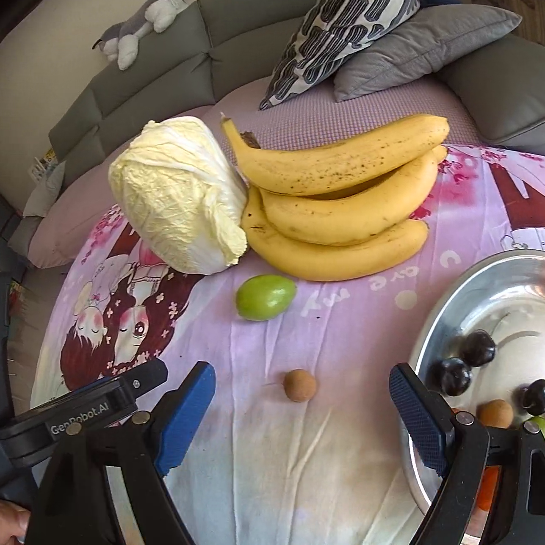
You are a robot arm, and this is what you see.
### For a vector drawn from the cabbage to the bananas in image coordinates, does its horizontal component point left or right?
Right

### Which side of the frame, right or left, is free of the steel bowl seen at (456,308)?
Left

